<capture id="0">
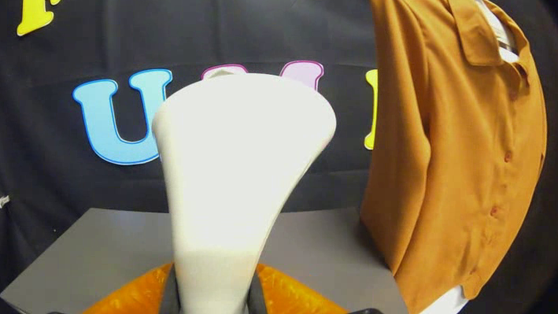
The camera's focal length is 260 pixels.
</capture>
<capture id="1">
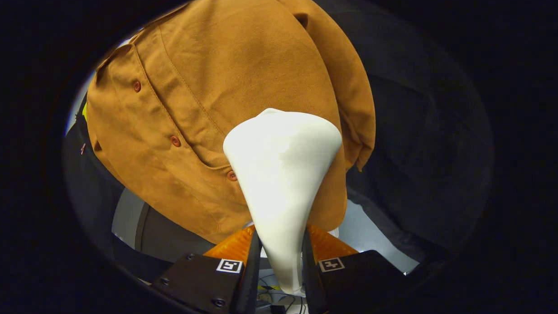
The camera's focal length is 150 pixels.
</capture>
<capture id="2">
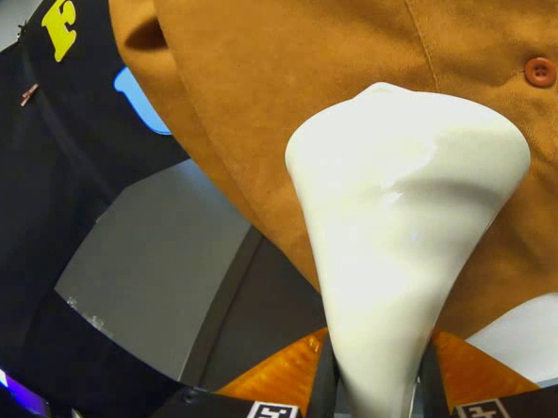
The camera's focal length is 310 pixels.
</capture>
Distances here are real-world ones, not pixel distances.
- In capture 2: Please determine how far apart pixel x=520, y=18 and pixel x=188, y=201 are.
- 38.6 centimetres
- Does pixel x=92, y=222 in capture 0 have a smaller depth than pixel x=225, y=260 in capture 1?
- no
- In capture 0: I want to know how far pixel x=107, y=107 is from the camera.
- 66.0 centimetres
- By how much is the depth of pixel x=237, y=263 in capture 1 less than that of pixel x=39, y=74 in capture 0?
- 47.8 centimetres
